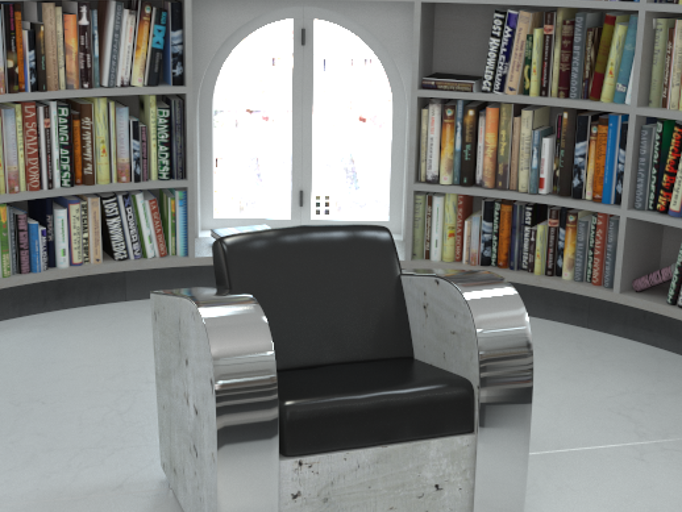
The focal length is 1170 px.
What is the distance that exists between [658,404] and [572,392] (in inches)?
11.3

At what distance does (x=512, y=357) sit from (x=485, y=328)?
103 millimetres

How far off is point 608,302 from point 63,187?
223 cm

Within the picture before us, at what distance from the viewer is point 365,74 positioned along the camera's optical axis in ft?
101

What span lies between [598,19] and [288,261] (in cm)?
208

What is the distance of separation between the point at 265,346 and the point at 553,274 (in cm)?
239

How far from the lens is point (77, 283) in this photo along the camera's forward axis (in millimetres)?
4816

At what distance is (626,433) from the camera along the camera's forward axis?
12.2ft

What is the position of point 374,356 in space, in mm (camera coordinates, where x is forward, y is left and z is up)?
(3200, -92, -275)

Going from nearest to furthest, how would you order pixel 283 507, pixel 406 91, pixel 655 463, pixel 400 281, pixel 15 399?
pixel 283 507 → pixel 400 281 → pixel 655 463 → pixel 15 399 → pixel 406 91

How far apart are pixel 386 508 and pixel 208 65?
286 cm

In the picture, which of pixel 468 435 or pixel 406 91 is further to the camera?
pixel 406 91

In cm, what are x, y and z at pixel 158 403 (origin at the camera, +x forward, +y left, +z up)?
(327, 52, -42)

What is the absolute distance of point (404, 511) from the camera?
114 inches

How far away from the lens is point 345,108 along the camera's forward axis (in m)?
30.8

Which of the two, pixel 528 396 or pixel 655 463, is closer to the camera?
pixel 528 396

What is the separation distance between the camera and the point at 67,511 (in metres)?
3.11

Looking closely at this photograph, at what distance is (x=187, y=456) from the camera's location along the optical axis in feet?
9.69

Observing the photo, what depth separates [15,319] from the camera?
4678 millimetres

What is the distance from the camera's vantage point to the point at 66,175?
4711 mm

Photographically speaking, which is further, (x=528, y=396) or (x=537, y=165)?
(x=537, y=165)

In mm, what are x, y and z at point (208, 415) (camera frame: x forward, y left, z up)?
(2697, 308, -371)

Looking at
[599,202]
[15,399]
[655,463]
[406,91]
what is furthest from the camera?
[406,91]
